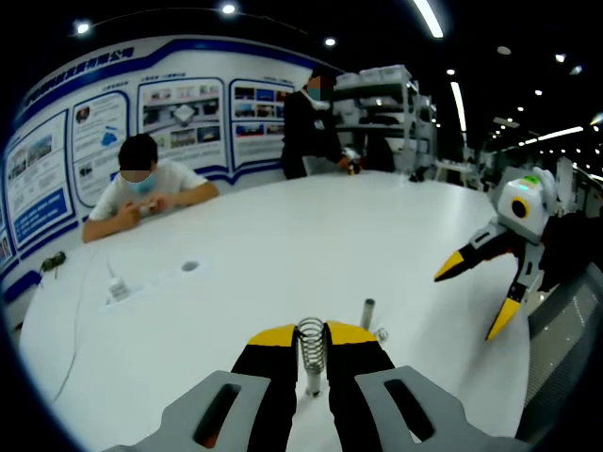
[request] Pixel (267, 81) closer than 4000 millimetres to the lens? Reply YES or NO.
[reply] YES.
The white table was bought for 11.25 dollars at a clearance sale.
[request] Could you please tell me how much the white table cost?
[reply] 11.25 dollars
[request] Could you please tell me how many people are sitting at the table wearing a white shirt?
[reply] Just one
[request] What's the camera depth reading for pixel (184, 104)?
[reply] 1388 millimetres or so.
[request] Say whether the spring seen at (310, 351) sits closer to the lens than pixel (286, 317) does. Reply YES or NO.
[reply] YES.
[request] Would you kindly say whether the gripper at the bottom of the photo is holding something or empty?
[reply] It is closed around a metal coil.
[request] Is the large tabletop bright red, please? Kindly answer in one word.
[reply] No
